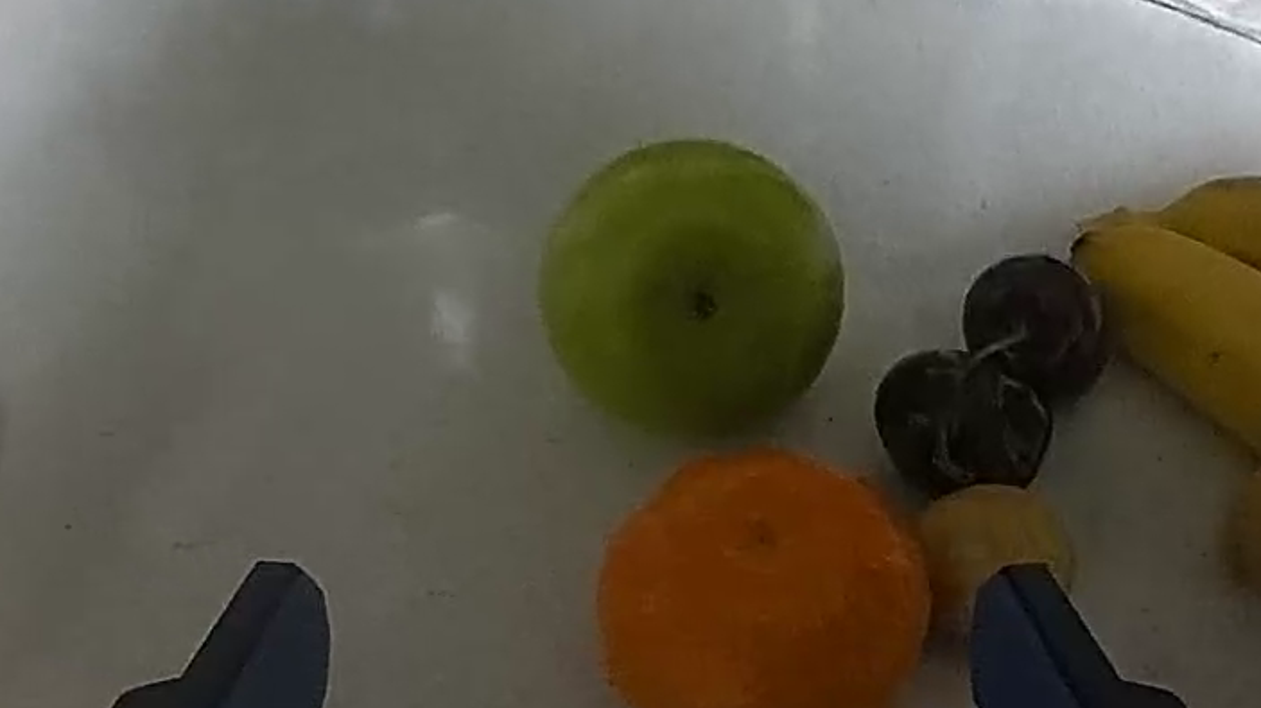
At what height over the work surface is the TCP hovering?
I'd estimate 4.2 cm.
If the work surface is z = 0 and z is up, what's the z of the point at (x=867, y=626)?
Its height is 2.9 cm.
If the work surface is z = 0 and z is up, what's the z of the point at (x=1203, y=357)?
Its height is 1.8 cm.
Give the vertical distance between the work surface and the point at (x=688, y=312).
It's 3.6 cm up.
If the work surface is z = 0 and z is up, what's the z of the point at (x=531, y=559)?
Its height is 0.0 cm.
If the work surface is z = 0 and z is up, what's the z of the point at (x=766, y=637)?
It's 3.1 cm up.
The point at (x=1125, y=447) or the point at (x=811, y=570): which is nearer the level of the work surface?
The point at (x=1125, y=447) is lower.
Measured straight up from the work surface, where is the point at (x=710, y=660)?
Its height is 2.9 cm.
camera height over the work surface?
The camera is at 16.0 cm.
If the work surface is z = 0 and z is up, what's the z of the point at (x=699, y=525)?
Its height is 3.5 cm.
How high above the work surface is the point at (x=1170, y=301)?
Its height is 2.0 cm.
